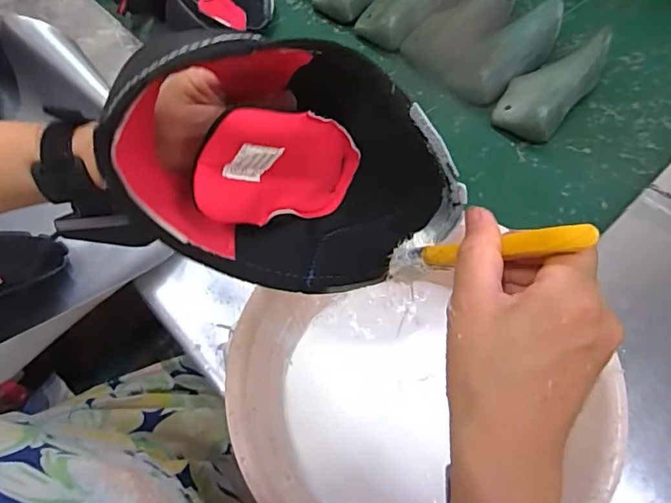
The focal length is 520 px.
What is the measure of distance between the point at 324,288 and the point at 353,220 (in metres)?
0.056

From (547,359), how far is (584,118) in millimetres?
631

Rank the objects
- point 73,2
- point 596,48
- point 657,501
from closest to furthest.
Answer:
point 657,501 → point 596,48 → point 73,2

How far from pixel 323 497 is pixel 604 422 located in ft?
0.782

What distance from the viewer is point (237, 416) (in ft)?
1.329

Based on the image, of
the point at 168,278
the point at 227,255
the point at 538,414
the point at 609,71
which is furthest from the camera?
the point at 609,71

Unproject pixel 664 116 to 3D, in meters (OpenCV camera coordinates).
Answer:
(0.474, -0.195, 0.746)

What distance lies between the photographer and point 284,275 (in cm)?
32.5

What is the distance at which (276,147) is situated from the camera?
0.285 m

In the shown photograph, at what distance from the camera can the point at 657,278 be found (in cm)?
59.3

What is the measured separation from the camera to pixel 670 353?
545 millimetres

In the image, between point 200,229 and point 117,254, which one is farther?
point 117,254

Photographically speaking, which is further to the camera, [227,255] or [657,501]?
[657,501]

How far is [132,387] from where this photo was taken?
55.9cm

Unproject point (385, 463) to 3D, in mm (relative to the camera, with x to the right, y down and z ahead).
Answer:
(46, 193, 470)

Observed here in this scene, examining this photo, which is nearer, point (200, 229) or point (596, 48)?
point (200, 229)

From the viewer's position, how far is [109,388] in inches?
21.80

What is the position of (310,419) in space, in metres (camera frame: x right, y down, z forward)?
(-0.024, 0.161, 0.493)

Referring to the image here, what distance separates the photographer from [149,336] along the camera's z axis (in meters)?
0.647

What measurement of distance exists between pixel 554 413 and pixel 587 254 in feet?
0.243

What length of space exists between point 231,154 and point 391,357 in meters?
0.311

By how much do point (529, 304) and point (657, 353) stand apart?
16.13 inches

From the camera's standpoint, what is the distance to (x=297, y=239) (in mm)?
343
